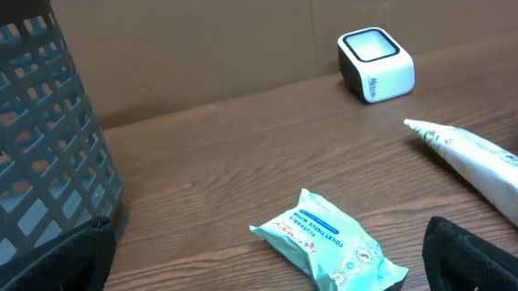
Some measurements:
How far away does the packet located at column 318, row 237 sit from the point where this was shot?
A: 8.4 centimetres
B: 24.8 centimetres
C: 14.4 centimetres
B
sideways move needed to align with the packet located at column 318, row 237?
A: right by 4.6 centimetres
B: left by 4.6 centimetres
A
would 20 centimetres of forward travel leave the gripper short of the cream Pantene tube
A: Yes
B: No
B
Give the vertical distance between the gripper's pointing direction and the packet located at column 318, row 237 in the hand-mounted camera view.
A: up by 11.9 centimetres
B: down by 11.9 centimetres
B
